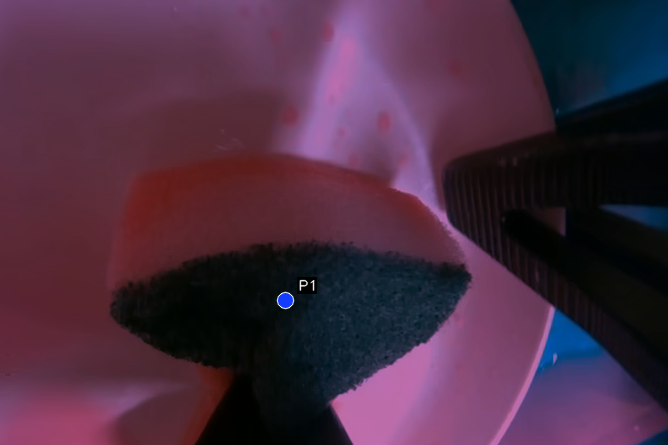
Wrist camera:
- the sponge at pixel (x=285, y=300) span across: 5.5 cm
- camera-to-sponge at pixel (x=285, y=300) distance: 6.3 cm
